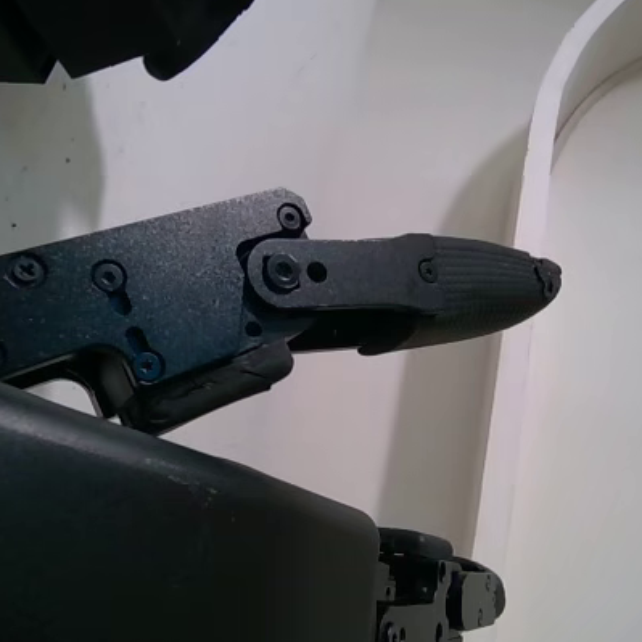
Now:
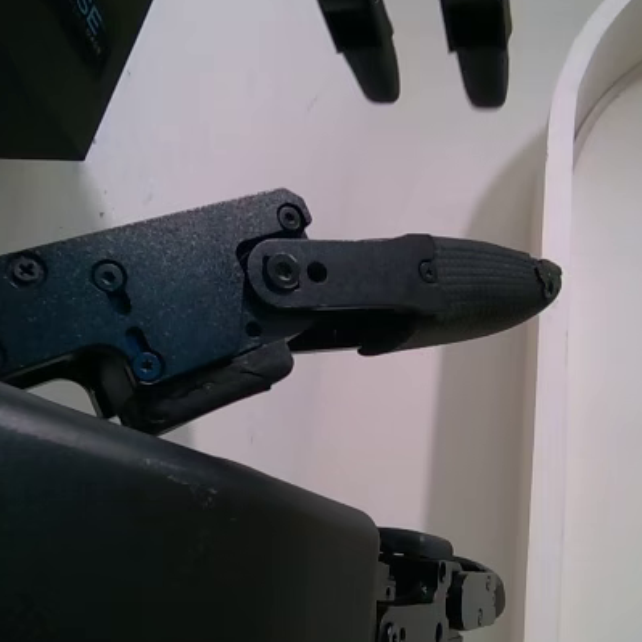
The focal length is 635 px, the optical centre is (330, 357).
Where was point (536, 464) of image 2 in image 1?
[492, 450]
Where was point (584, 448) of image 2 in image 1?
[541, 439]
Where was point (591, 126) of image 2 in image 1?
[574, 125]
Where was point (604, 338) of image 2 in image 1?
[569, 334]
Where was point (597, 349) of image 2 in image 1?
[562, 345]
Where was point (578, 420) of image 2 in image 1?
[537, 412]
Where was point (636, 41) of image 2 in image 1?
[625, 44]
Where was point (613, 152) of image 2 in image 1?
[594, 152]
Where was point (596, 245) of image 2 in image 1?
[569, 242]
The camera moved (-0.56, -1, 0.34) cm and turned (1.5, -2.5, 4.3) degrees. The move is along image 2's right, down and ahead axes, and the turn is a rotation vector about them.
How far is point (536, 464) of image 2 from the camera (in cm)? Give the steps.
Same point in image 1: (492, 450)
Lens distortion: small
With the camera's turn undone = (492, 450) rotated by (-1.5, 2.5, -4.3) degrees = (530, 455)
Parallax in y = 455 - 464 = -9 px, too small to triangulate
Depth by eye ≈ 70.6 cm
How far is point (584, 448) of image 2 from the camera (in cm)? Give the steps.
Same point in image 1: (541, 439)
Lens distortion: small
With the camera's turn undone = (541, 439) rotated by (-1.5, 2.5, -4.3) degrees = (579, 440)
Parallax in y = 440 - 448 = -8 px, too small to triangulate
Depth by eye ≈ 87.9 cm
